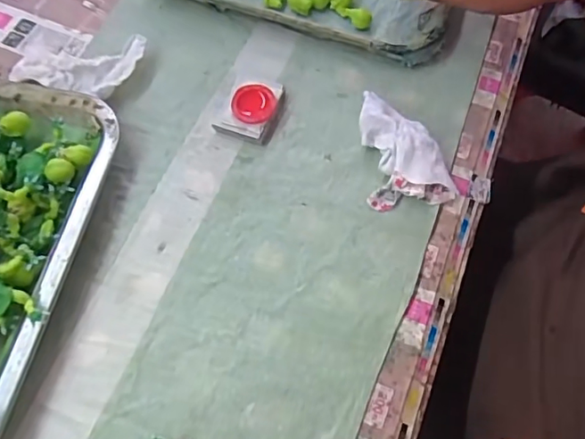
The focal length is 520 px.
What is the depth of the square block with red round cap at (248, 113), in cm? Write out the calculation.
Edges: (213, 128), (283, 89)
Real span ~ 6.0 cm
Apparent span = sqrt((283 - 213)**2 + (128 - 89)**2) = 80 px
Depth = focal length * real span / apparent span = 520 * 6.0 / 80 = 39.0 cm
